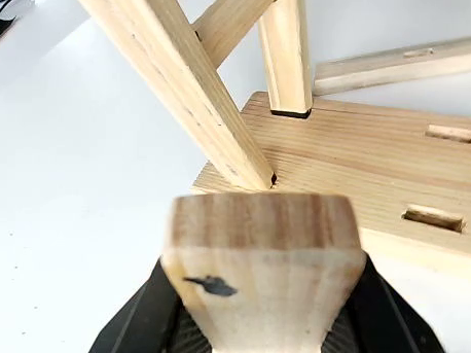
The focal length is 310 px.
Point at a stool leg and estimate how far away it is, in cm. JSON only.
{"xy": [283, 29], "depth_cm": 22.6}
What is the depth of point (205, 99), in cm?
16.5
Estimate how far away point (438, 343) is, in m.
0.058
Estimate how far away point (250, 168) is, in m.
0.215
